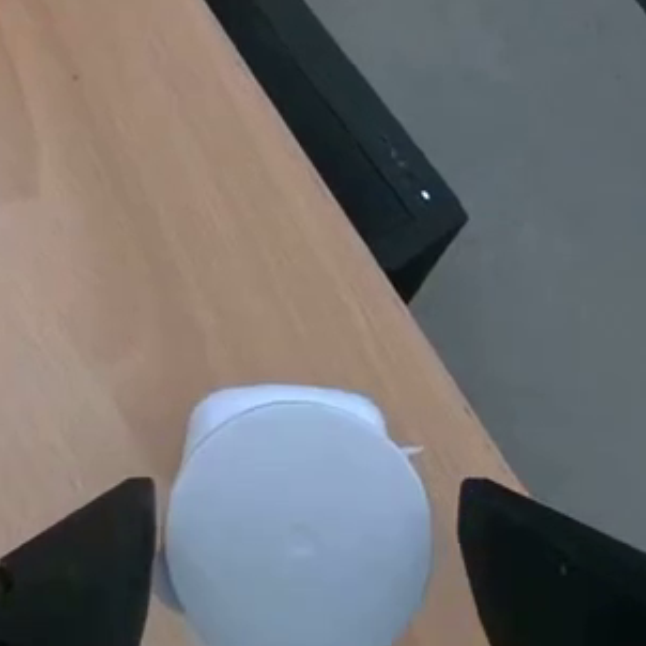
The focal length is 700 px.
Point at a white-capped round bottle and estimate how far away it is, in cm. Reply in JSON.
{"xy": [298, 529], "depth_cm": 9.6}
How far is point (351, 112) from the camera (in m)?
0.763
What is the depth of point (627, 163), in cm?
109.9
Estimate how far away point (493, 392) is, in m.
1.046
